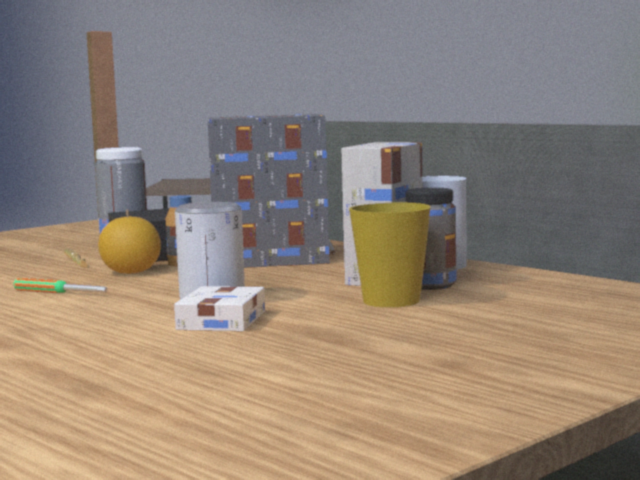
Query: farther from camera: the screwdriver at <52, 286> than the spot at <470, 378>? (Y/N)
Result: Y.
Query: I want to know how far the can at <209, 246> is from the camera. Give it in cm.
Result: 110.7 cm.
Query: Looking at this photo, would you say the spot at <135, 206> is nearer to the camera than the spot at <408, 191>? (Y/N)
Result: N.
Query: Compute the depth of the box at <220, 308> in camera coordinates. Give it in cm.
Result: 101.0 cm.
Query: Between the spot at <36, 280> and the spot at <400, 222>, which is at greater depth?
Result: The spot at <36, 280>.
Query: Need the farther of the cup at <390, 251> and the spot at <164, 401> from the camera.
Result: The cup at <390, 251>.
